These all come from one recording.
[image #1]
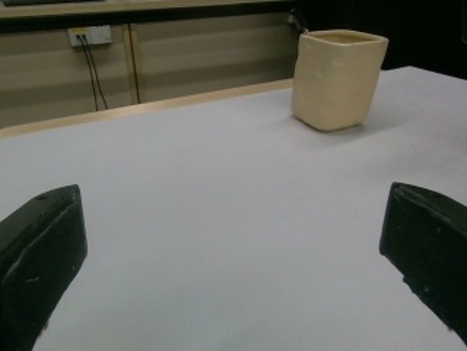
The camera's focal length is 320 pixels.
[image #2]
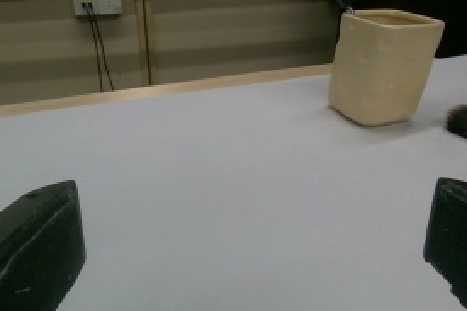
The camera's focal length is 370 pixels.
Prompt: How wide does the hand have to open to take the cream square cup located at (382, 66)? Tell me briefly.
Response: I'd put it at 0.099 metres.

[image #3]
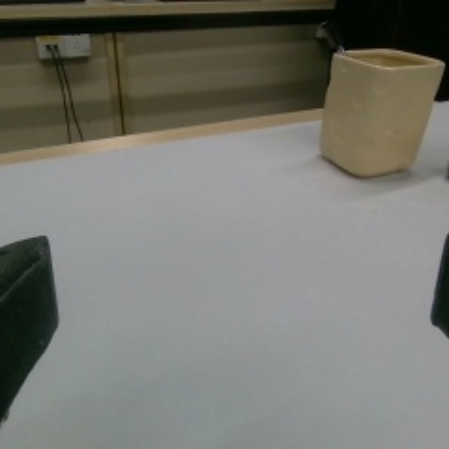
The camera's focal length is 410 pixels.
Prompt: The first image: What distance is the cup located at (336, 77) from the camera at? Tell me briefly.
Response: The depth is 0.361 metres.

